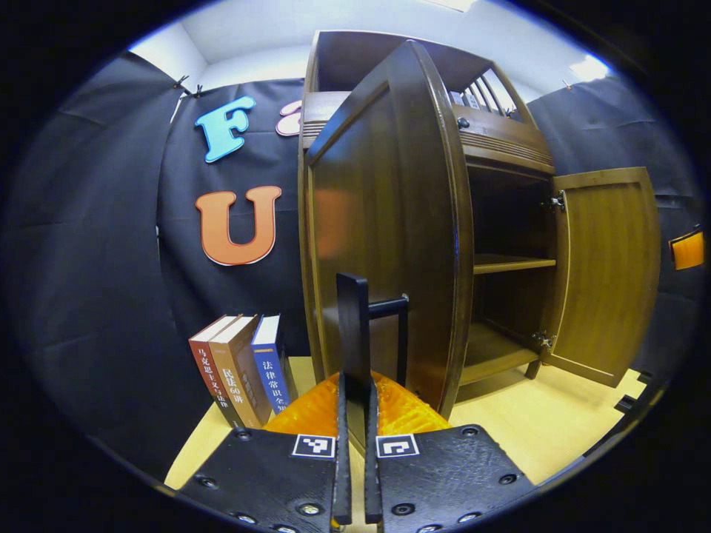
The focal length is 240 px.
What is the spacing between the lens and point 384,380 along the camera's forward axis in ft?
0.38

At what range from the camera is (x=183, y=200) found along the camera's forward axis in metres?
0.66

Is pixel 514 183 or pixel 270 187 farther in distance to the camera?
pixel 270 187

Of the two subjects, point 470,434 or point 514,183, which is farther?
point 514,183

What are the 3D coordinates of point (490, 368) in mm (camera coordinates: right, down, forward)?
(313, 268, 439)

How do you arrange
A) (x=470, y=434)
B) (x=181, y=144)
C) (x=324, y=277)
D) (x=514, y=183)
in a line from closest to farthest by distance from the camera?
(x=470, y=434), (x=324, y=277), (x=514, y=183), (x=181, y=144)

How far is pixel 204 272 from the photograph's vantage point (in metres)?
0.71

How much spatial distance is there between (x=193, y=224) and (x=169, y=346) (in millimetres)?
498

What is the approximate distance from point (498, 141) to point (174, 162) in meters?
1.04

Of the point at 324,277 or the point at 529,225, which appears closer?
the point at 324,277

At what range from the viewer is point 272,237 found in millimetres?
747

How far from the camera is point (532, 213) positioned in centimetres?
45.3

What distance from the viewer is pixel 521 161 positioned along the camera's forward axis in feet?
1.14

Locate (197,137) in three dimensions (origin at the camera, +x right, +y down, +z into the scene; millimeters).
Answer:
(-630, -584, 648)

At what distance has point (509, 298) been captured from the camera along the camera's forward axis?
58.1cm

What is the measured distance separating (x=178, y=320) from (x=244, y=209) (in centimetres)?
53.6

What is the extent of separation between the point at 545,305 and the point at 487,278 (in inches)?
11.39

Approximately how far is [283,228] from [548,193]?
30.58 inches

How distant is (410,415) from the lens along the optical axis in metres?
0.08

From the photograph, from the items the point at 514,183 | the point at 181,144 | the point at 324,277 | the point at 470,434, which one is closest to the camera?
the point at 470,434

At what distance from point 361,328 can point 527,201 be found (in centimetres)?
60.4

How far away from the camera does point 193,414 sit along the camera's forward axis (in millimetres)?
578

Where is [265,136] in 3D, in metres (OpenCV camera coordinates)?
(-0.335, -0.547, 0.711)
